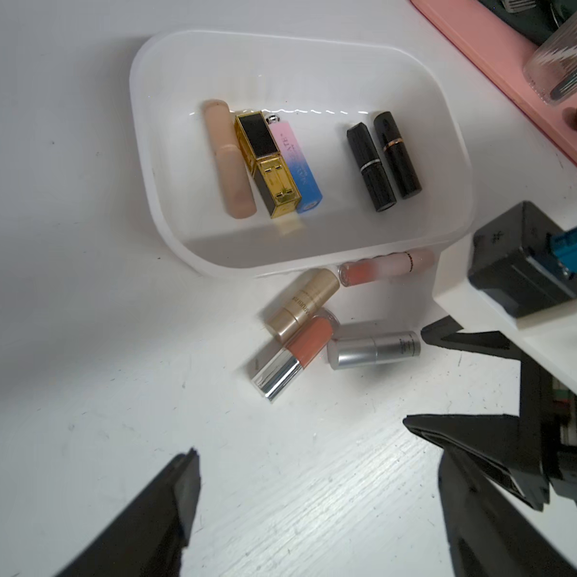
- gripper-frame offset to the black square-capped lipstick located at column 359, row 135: right by 1.4 inches, up by 2.6 inches and forward by 10.3 inches
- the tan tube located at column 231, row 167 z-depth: 9.8 inches
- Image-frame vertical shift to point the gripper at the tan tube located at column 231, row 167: up
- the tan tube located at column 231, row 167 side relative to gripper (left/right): left
